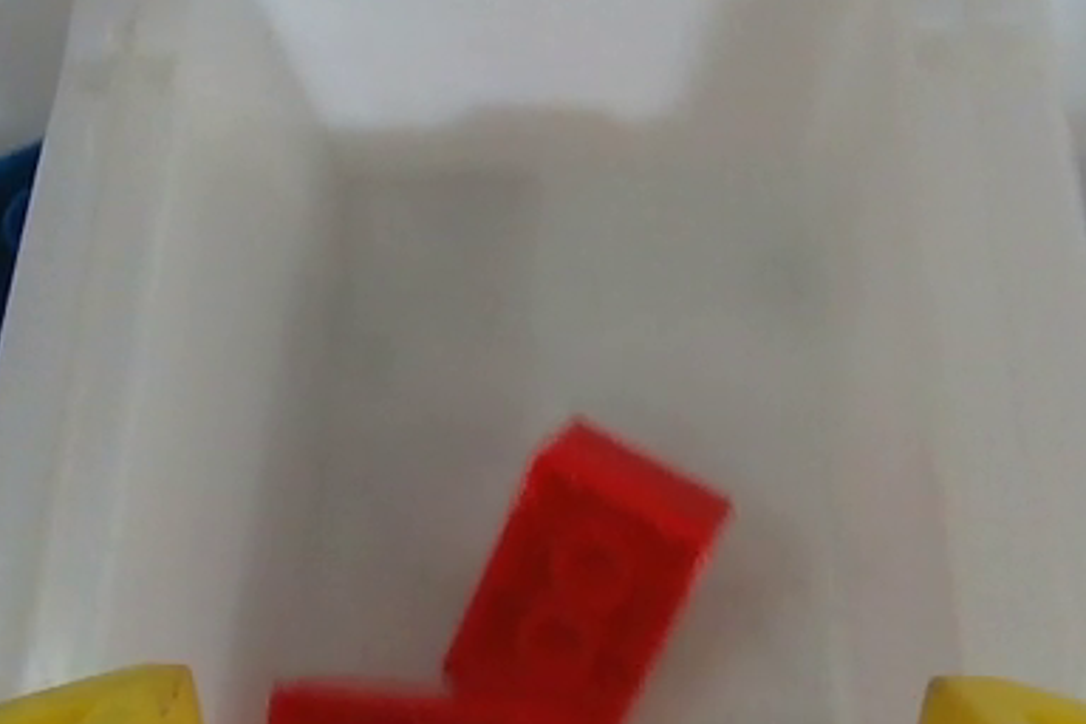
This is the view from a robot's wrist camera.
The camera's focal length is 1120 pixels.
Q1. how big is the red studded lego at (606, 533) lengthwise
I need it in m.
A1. Roughly 0.043m at its longest.

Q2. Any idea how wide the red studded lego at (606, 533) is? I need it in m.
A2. 0.031m

